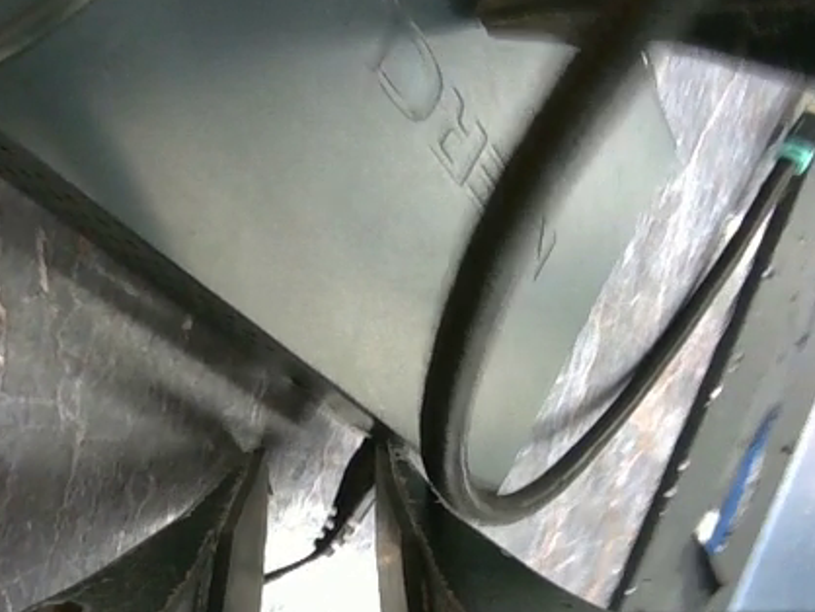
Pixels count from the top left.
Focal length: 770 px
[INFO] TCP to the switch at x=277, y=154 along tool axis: 0.013m
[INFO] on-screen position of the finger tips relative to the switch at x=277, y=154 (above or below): below
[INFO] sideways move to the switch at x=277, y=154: 0.005m left
